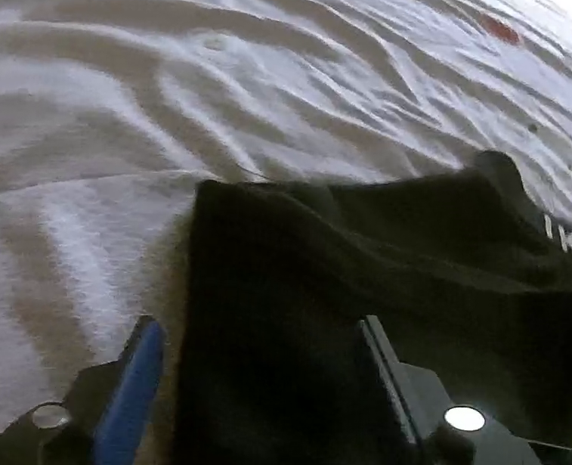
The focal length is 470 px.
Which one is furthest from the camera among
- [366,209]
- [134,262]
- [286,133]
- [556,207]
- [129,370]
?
[556,207]

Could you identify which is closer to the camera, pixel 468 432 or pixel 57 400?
pixel 468 432

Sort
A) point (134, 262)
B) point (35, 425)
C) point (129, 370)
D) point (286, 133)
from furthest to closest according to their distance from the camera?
point (286, 133) > point (134, 262) > point (129, 370) > point (35, 425)

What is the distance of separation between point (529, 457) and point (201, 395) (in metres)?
0.088

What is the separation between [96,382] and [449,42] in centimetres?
38.2

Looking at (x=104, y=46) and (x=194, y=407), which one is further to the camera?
(x=104, y=46)

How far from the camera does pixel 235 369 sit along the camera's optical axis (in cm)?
13.1

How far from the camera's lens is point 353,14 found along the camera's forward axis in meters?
0.323

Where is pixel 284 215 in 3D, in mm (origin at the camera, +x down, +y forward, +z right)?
(-6, 157, 0)

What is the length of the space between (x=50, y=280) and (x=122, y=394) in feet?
0.215

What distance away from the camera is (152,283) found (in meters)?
0.147

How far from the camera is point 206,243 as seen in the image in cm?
15.3

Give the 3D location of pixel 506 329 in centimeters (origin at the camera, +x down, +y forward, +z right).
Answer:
(3.8, 16.5, 8.6)

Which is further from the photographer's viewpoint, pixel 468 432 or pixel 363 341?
pixel 363 341

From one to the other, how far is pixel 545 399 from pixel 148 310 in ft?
0.493

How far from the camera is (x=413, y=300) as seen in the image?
0.521ft

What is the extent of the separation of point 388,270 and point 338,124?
3.85 inches

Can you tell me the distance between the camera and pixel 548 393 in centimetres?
15.4

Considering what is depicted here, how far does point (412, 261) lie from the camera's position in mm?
172

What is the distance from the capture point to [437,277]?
168mm

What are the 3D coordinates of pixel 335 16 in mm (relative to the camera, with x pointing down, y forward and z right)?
(-153, 306, 37)

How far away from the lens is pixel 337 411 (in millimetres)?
126

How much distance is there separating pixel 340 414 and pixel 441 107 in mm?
223
